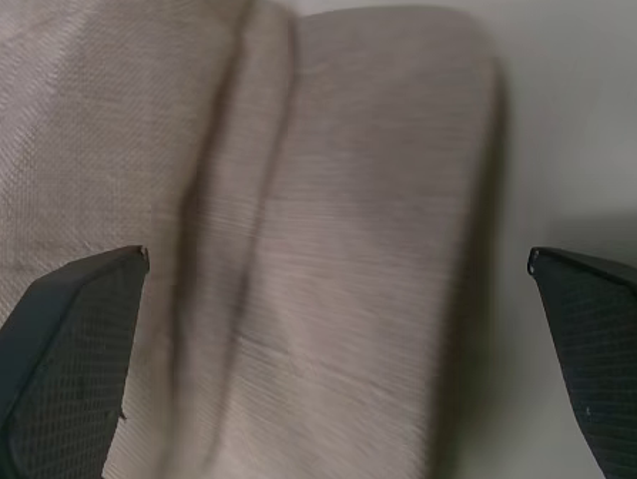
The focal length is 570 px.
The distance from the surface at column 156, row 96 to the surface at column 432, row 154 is 6.1 centimeters.
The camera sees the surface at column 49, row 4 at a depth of 11.9 centimeters.
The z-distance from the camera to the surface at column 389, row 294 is 10.8 centimeters.
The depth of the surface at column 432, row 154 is 11.2 centimeters.
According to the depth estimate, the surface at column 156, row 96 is 12.2 centimeters from the camera.
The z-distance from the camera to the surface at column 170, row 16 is 12.9 centimeters.
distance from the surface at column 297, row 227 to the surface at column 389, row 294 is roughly 2.9 centimeters
